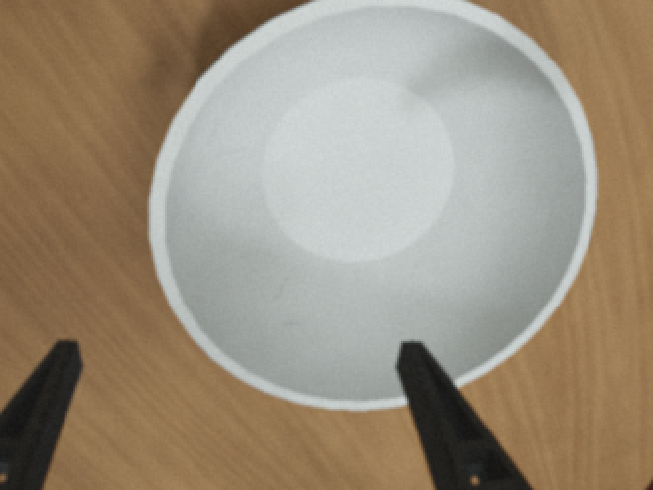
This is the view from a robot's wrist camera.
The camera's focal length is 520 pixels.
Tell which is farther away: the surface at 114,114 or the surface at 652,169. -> the surface at 652,169
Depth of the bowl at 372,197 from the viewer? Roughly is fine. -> ~6 inches
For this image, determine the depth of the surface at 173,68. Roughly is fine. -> ~5 inches
